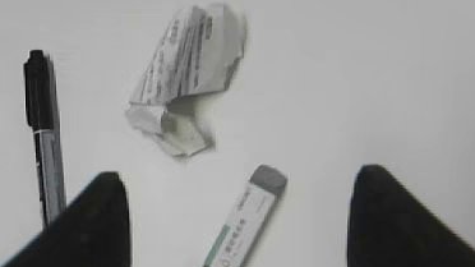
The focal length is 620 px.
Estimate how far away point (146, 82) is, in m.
0.308
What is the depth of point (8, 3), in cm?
37.0
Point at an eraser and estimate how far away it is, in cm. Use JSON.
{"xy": [234, 244], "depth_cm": 29.4}
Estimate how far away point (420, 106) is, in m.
0.317
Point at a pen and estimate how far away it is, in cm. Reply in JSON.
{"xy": [41, 101], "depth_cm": 33.5}
